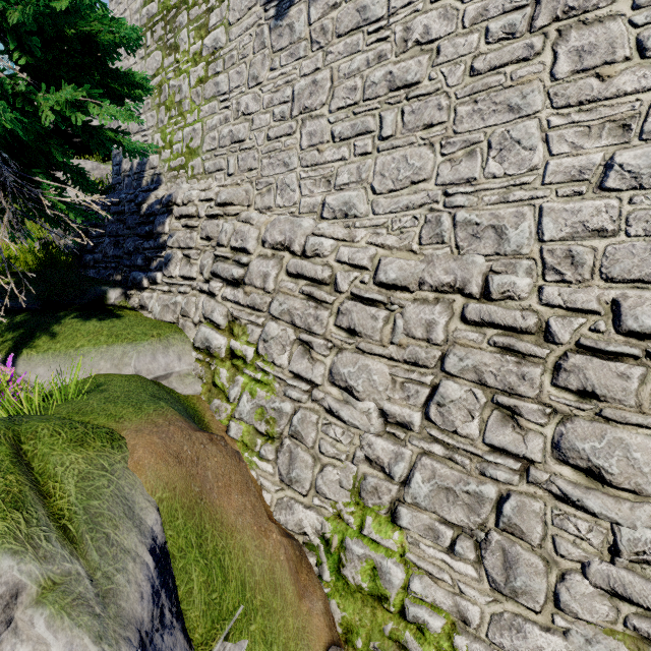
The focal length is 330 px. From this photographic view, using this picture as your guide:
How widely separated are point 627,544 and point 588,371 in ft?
5.18

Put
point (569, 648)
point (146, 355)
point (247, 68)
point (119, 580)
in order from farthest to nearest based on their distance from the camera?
point (247, 68), point (146, 355), point (569, 648), point (119, 580)

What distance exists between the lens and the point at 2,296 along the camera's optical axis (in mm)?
6891

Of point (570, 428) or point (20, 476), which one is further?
point (570, 428)

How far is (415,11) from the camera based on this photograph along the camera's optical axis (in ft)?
13.8

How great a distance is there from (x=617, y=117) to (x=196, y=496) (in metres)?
5.57

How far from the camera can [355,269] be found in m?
4.57

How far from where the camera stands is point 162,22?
785 cm

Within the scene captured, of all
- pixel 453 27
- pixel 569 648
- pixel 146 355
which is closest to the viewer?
pixel 569 648

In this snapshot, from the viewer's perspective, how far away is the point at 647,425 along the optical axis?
2.98 meters

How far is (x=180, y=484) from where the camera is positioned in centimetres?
325

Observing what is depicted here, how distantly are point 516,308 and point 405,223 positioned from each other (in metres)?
1.80

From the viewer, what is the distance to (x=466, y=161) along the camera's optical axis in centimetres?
394

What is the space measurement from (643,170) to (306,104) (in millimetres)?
4573

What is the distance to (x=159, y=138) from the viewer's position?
27.1ft

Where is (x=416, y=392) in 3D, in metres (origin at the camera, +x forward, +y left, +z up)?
(4.02, -1.13, -0.82)

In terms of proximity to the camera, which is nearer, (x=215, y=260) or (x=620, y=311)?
(x=620, y=311)

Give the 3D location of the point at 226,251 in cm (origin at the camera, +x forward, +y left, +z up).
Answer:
(598, 182, 136)

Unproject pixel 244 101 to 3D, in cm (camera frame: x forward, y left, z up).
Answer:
(625, 155, 431)

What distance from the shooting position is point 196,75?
7.14 meters

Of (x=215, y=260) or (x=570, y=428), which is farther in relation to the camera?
(x=215, y=260)

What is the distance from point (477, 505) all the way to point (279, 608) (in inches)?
96.4

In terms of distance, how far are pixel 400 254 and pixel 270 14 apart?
5.10 meters
